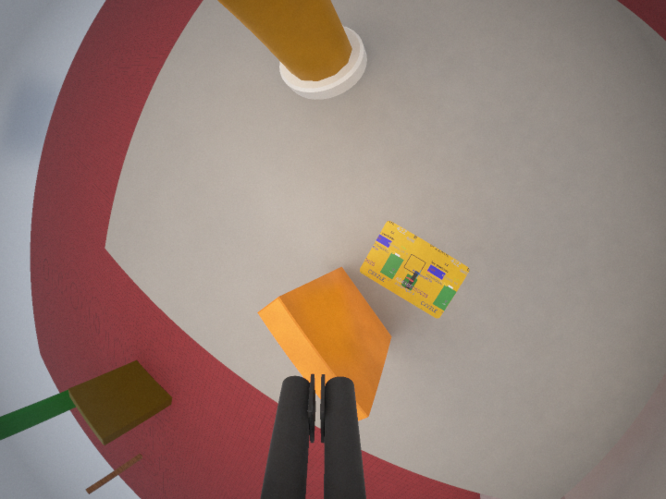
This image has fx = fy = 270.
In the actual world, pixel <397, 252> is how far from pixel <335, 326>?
100 mm
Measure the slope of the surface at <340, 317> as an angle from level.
90°
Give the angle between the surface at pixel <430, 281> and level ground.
0°
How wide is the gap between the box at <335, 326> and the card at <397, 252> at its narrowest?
11 mm
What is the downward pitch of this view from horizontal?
73°
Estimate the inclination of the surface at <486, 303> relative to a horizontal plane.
0°
